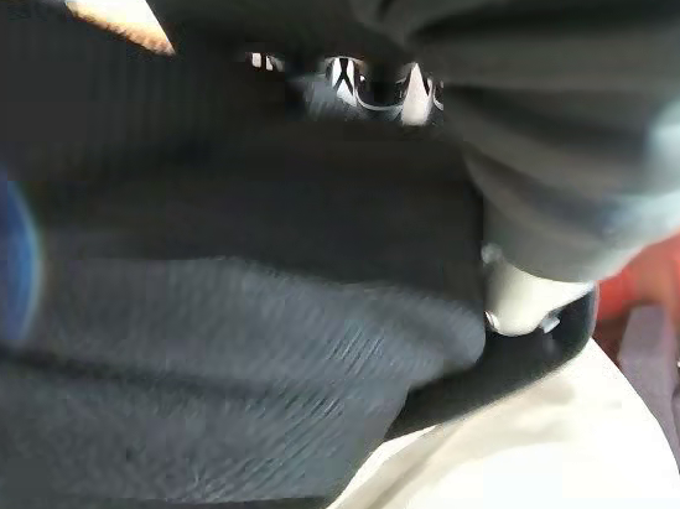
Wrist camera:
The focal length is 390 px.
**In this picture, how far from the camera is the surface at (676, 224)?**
Its depth is about 3in.

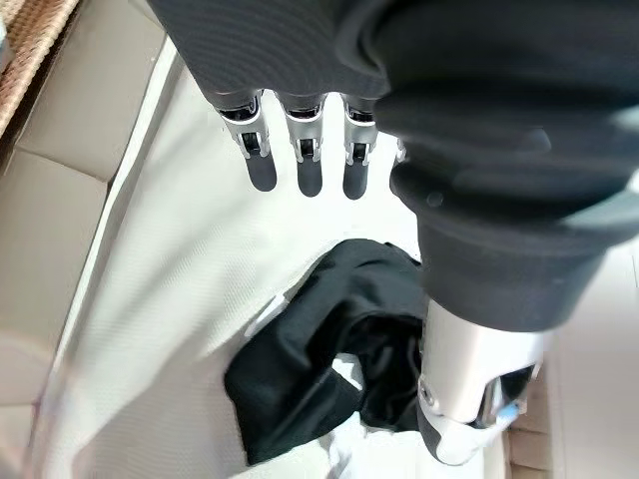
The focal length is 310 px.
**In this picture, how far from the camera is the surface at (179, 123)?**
Its depth is about 14in.

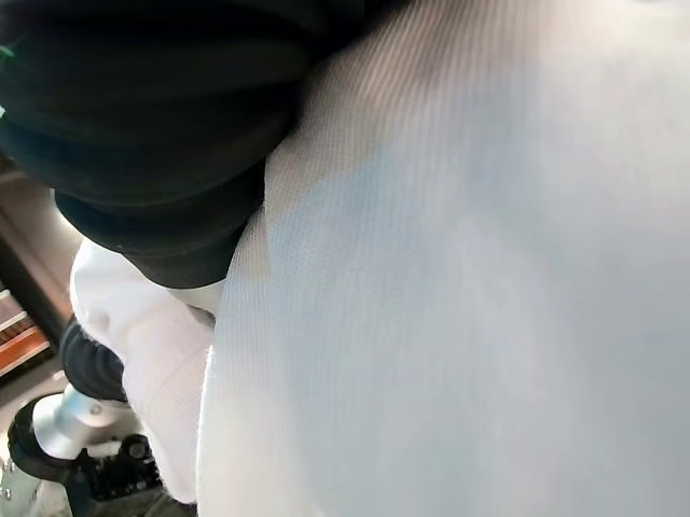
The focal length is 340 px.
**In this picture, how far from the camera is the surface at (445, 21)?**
Its depth is about 3in.

